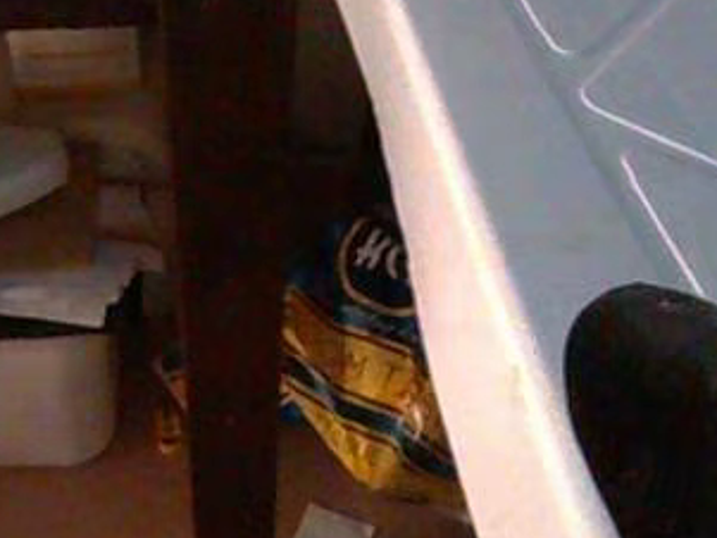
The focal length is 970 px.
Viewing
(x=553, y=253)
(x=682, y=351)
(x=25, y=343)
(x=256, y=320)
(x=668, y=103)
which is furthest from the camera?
(x=25, y=343)

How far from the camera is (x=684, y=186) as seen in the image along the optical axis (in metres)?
0.182

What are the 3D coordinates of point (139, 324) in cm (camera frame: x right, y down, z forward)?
(-20.8, 5.3, 89.8)

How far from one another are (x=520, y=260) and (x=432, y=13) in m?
0.090

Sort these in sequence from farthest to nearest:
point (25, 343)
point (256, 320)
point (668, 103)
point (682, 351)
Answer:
point (25, 343), point (256, 320), point (668, 103), point (682, 351)

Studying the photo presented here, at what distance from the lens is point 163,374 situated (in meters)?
0.939

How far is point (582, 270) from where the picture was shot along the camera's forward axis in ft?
0.535

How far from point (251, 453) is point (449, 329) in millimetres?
493

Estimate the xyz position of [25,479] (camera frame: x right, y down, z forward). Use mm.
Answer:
(-330, 209, 919)

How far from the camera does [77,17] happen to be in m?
0.398

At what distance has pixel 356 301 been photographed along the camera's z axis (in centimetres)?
81.1

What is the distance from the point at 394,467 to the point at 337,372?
0.092 meters

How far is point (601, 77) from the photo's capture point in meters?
0.211

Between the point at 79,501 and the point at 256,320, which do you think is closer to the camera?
the point at 256,320

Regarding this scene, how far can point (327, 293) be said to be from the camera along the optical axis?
818 mm

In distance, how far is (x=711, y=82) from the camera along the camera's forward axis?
0.211 metres

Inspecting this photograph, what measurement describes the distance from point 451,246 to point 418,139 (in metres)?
0.036

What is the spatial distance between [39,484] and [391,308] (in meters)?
0.401

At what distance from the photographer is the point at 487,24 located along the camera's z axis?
22.7cm

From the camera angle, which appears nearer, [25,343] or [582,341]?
[582,341]

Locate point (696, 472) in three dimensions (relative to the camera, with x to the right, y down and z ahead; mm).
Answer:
(27, 16, 83)

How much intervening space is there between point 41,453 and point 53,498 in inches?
1.79

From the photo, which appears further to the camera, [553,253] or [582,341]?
[553,253]
